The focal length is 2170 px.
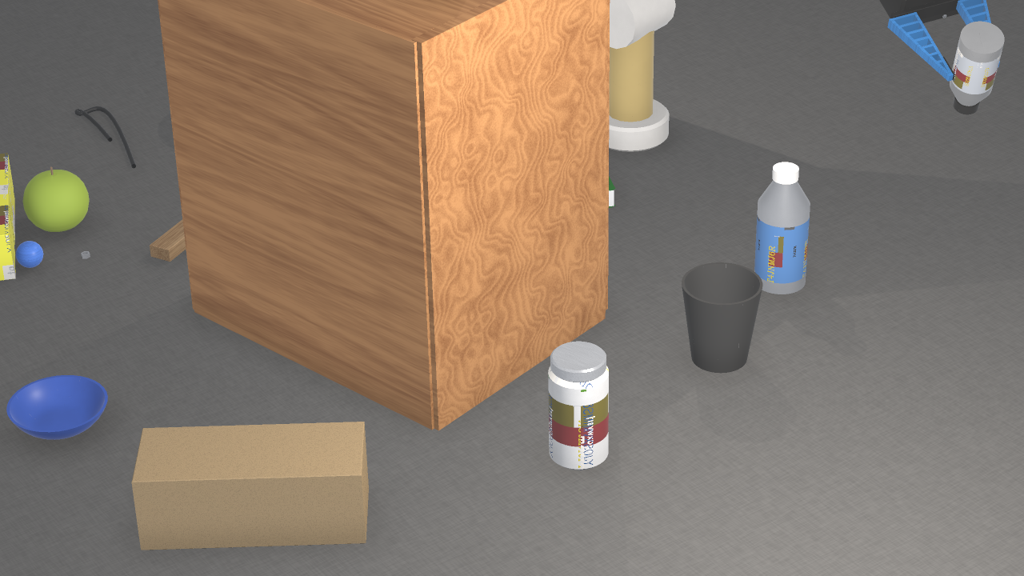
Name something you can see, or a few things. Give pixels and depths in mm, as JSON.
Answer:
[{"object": "box", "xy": [251, 486], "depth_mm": 2110}, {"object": "bottle", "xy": [782, 232], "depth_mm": 2488}]

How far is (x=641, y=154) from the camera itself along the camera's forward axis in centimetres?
283.0

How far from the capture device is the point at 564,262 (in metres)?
2.39

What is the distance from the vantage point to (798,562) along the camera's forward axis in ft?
6.93

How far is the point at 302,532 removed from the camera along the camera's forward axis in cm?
214.1

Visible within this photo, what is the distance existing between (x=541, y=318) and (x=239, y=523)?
1.453ft

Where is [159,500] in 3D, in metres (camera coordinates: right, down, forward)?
(-0.344, 0.207, 2.116)

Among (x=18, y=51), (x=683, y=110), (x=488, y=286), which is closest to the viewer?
(x=488, y=286)

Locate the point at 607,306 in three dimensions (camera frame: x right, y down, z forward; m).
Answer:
(0.110, 0.021, 2.504)

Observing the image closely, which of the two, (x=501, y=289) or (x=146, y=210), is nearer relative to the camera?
(x=501, y=289)

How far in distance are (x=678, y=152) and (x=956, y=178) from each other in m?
0.36

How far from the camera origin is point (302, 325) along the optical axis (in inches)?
94.11

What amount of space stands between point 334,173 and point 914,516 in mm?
685

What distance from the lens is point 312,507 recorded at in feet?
6.97

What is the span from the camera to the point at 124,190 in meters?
2.77

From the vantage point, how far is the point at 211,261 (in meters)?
2.46

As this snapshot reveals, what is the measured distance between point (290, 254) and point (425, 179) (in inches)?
10.26

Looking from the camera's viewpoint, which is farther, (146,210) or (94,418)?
(146,210)
